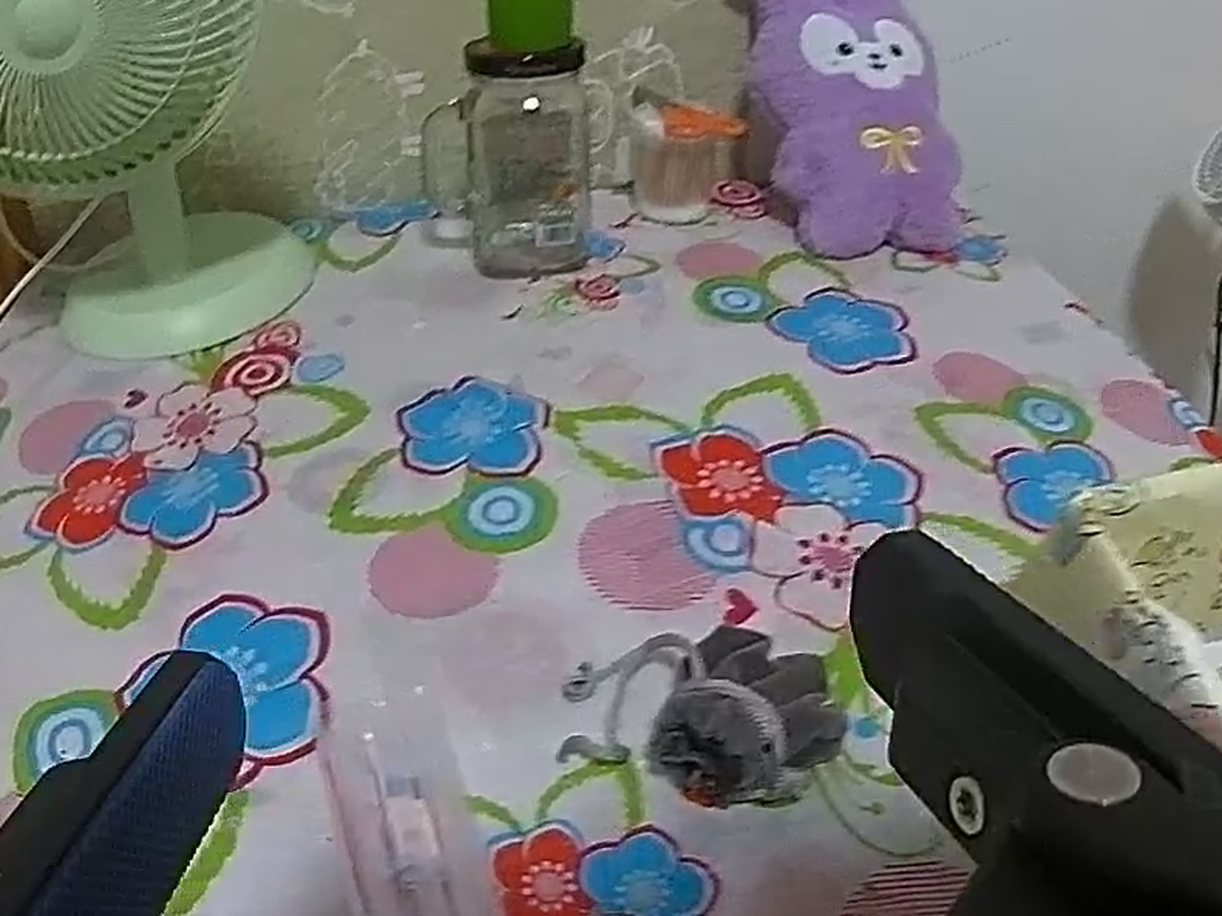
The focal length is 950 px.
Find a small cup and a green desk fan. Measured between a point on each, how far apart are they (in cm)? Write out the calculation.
Small cup: at (677, 169), depth ≈ 63.3 cm
Green desk fan: at (82, 51), depth ≈ 36.9 cm
Gap in the image plane ≈ 28.5 cm
Depth gap = 63.3 - 36.9 = 26.4 cm
Straight-line distance = sqrt(gap in the image plane^2 + depth gap^2) = sqrt(28.5^2 + 26.4^2) = 38.8 cm
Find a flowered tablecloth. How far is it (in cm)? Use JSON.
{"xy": [467, 546], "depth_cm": 38.3}
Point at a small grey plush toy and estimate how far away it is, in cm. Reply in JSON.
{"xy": [726, 712], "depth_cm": 26.9}
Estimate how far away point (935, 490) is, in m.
0.415
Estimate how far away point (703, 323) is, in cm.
53.8
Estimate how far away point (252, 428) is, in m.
0.448
